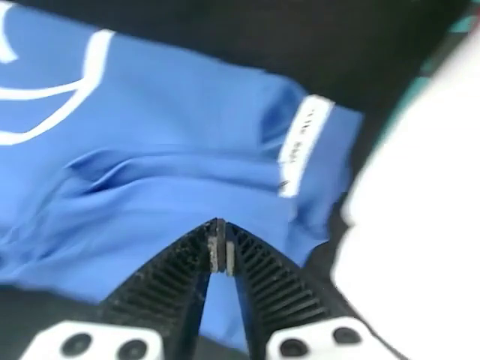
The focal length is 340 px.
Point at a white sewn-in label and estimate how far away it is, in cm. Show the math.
Location: (304, 146)
Edge pixels: (279, 195), (320, 96)
Apparent size = sqrt((320 - 279)**2 + (195 - 96)**2) = 107 px
True size ~ 5.1 cm
Distance = focal length * true size / apparent size = 340 * 5.1 / 107 = 16.2 cm
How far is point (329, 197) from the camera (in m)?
0.172
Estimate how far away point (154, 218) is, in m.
0.167
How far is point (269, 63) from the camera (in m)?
0.161
